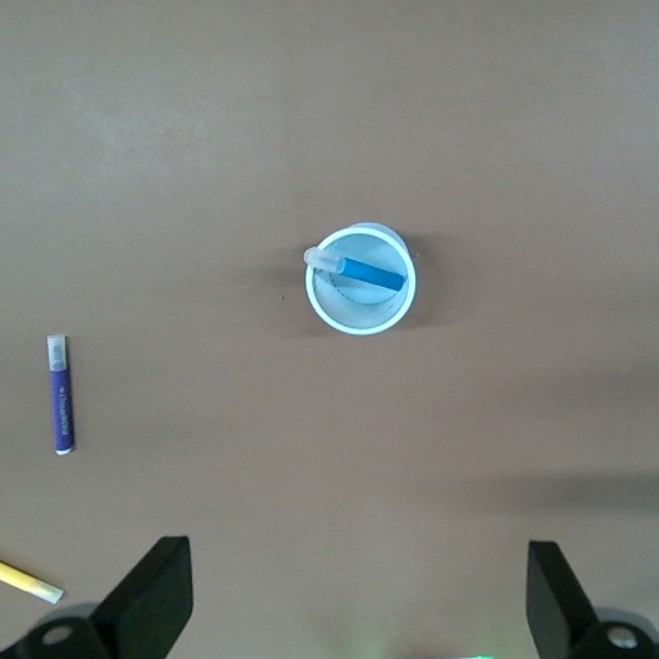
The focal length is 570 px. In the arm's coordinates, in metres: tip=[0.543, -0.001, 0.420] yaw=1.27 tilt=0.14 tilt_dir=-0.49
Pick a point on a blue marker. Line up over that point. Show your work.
Blue marker: at (362, 271)
Spot straight below the gripper: (395, 320)
Error right in the picture ≈ -0.029 m
Error up in the picture ≈ 0.038 m
Picture right, in the arm's axes = (cos(yaw), sin(yaw)) = (cos(1.27), sin(1.27)) = (0.296, 0.955)
Picture up, in the arm's axes = (-sin(yaw), cos(yaw)) = (-0.955, 0.296)
Move = error right × picture right + error up × picture up = -0.029 × (0.296, 0.955) + 0.038 × (-0.955, 0.296) = (-0.045, -0.016) m
Target = tip + move = (0.543, -0.001) + (-0.045, -0.016) = (0.498, -0.017) m
Distance to move = √((-0.045)² + (-0.016)²) = 0.048 m
Already lined up (within 0.02 m)? 0.048 ≥ 0.02, so no
